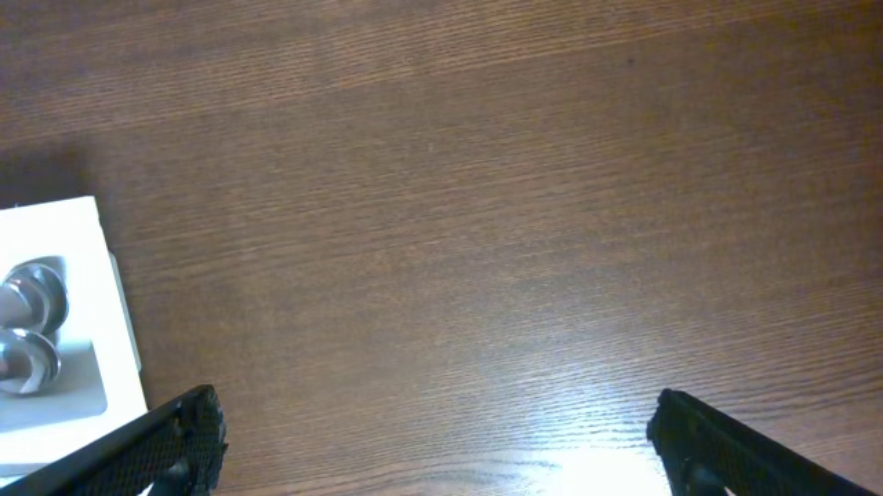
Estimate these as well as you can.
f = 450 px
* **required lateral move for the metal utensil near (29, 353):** Left.
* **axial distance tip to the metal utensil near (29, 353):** 12.7 centimetres.
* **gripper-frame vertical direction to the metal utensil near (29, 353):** Down.
